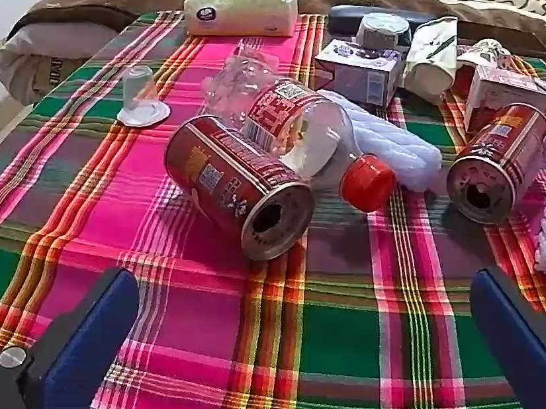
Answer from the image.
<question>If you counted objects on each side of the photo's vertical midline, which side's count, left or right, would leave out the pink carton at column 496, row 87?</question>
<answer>left</answer>
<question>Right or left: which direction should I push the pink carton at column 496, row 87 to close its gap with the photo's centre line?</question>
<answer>left</answer>
